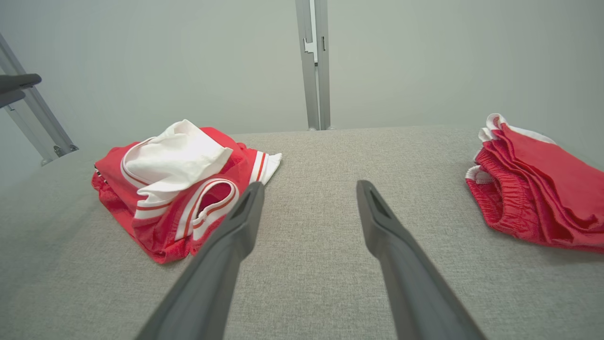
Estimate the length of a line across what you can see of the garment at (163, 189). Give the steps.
Real size ≈ 16.2 cm
Endpoints: (124, 229), (221, 132)
Apparent size = √((221 − 124)² + (229 − 132)²) = 137 px
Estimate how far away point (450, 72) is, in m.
0.635
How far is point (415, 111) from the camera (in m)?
0.709
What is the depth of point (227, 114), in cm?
77.9
